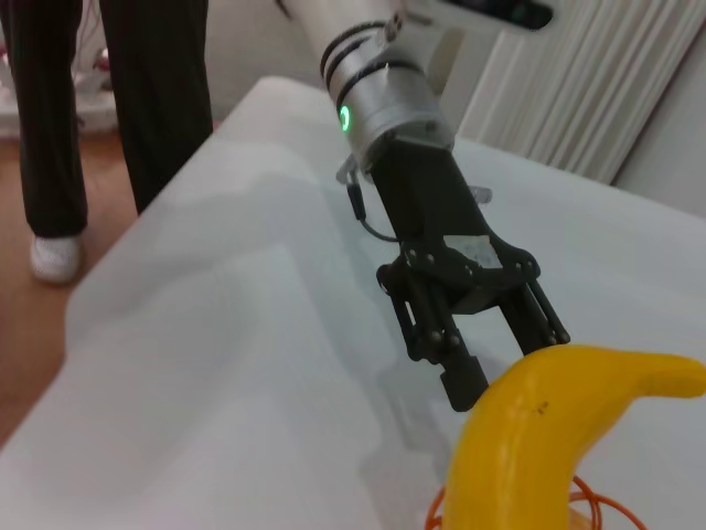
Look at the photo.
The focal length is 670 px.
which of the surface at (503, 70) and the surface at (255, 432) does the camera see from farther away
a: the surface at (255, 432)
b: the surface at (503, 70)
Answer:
b
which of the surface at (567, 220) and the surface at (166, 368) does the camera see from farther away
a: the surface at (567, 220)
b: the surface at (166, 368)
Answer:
a
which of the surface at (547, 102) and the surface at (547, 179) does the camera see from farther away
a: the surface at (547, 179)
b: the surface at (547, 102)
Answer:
b
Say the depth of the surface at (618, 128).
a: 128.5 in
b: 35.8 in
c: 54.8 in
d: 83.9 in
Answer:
d
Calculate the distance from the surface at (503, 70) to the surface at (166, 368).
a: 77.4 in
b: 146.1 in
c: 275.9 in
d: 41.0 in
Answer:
a
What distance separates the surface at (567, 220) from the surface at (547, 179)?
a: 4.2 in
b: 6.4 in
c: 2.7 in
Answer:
c
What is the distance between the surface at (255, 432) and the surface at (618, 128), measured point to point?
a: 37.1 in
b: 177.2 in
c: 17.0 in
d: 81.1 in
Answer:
d
